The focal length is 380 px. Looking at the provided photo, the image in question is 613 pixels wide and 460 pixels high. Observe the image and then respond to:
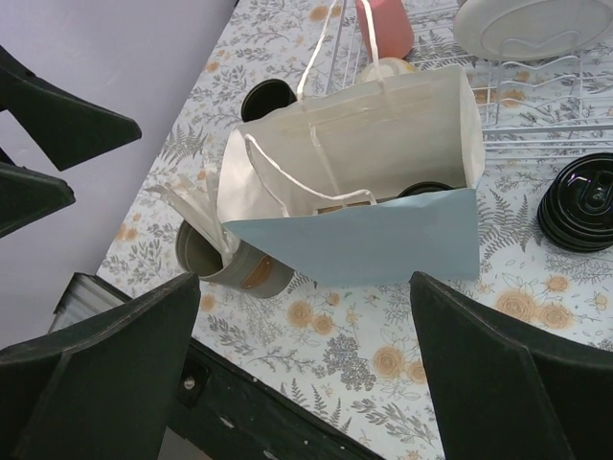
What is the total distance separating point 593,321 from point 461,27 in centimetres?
38.3

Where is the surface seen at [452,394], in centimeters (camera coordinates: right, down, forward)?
(4.1, 4.5, 10.6)

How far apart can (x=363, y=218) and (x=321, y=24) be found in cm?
59.5

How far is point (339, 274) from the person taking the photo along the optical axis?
480 millimetres

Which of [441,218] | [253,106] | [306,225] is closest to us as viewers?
[441,218]

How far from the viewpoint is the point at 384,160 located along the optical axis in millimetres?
421

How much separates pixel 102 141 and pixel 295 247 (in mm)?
194

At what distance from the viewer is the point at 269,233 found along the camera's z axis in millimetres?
346

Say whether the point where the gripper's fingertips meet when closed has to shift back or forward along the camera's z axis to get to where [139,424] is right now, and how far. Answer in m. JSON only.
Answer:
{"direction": "back", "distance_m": 0.052}

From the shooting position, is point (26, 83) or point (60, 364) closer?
point (60, 364)

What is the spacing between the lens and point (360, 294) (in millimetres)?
541

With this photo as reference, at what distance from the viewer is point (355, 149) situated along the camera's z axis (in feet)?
1.321

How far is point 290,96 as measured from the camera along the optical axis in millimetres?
562

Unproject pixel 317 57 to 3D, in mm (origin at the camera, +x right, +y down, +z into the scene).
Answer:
(20, -337, 716)

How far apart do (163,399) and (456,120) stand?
0.338m

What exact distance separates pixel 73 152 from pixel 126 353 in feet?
0.770

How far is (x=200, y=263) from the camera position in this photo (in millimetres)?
525

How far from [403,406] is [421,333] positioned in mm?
396

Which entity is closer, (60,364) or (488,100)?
(60,364)

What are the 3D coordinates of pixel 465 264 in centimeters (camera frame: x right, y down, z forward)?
(17.7, 3.3, 41.9)

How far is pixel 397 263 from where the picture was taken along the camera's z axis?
1.383 ft

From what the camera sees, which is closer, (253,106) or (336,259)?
(336,259)

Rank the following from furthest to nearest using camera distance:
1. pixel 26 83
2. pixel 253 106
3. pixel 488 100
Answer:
pixel 253 106 → pixel 488 100 → pixel 26 83

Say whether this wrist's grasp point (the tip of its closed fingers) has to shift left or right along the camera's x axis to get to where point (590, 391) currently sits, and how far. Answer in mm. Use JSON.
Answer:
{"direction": "right", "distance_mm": 43}

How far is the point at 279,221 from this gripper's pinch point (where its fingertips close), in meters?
0.172

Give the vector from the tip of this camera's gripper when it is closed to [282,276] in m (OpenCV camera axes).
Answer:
(-0.036, 0.044, 0.417)

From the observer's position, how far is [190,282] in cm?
13.9
